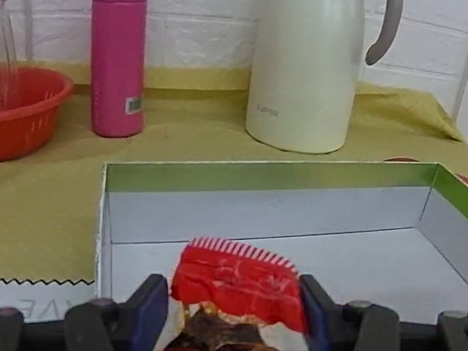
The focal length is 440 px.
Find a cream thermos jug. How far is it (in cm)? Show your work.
Location: (307, 55)
Edge pixels: (258, 25), (378, 60)
Size in the image = √((378 - 258)² + (60 - 25)²) = 125 px
Physical size ≈ 14.5 cm
Depth = focal length × physical size / size in the image = 440 × 14.5 / 125 = 51.0 cm
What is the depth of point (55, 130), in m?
0.49
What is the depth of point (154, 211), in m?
0.32
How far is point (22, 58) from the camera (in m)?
0.52
